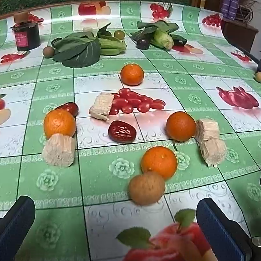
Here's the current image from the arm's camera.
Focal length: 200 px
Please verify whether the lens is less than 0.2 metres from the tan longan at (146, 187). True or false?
True.
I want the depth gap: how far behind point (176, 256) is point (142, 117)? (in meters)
0.110
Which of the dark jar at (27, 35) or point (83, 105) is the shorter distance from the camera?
point (83, 105)
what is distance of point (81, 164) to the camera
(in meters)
0.176
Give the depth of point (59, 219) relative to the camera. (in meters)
0.134
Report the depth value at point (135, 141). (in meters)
0.203
